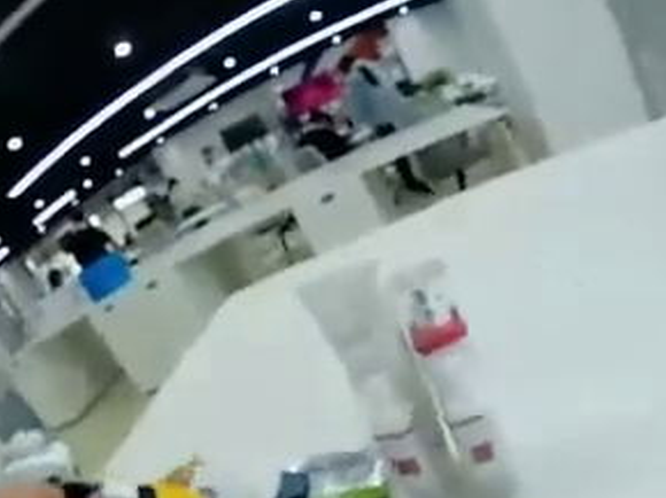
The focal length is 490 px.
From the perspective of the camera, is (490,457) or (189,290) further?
(189,290)

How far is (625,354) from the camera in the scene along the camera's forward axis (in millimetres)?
366

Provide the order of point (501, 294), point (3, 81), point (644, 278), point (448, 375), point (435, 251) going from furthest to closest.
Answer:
point (3, 81), point (435, 251), point (501, 294), point (644, 278), point (448, 375)

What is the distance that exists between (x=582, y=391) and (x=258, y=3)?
16.267ft

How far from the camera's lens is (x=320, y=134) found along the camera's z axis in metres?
4.47

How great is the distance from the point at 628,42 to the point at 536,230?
2862mm

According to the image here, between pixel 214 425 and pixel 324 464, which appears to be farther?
pixel 214 425

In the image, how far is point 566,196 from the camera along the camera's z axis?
784 mm

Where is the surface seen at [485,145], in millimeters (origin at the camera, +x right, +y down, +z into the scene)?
(1073, -754, 3237)

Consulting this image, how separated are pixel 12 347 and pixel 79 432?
107.7 cm

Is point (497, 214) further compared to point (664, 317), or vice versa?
point (497, 214)

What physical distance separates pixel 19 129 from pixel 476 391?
5.05 metres

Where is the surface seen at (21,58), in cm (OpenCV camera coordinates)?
(-238.9, -166.3, 305.9)

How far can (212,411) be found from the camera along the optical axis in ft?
2.14

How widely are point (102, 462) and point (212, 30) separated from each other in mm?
4139

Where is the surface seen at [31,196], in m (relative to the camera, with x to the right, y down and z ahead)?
(-3.512, -0.772, 4.883)

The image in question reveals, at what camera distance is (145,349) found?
2862 mm

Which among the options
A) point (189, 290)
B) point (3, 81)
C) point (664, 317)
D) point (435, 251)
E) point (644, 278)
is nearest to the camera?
point (664, 317)

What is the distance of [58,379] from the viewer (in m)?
3.28

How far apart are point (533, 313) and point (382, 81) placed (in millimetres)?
3992

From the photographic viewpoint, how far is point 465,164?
331.4cm

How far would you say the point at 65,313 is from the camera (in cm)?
304.9

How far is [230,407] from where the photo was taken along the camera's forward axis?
2.091ft
